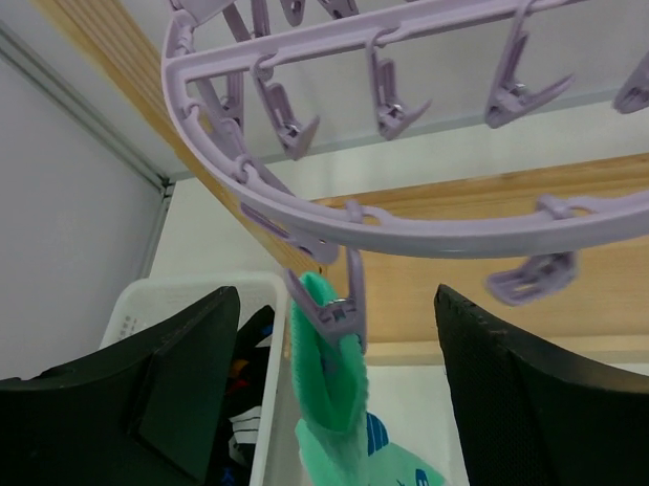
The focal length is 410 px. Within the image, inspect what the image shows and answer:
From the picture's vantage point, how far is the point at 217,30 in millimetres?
571

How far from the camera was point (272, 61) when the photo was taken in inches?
7.89

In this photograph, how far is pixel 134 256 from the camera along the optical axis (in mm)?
803

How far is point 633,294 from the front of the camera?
0.452 m

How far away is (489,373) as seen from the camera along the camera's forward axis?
0.093m

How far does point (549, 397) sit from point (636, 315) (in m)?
0.490

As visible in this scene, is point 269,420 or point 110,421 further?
point 269,420

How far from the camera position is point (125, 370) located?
0.250ft

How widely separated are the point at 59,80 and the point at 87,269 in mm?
311

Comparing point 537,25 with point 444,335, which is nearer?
point 444,335

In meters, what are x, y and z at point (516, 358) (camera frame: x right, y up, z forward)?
(0.038, -0.023, 0.080)

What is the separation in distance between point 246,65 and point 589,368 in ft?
0.634

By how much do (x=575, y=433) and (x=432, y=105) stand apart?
66.2 centimetres

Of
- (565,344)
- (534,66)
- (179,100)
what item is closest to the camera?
(179,100)

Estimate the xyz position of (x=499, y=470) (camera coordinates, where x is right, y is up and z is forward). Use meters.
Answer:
(0.038, -0.049, 0.087)

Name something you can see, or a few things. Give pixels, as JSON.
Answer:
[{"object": "teal-and-white sock", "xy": [333, 395]}]

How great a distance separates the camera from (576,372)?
2.84 inches

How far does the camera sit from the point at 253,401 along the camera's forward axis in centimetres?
47.1
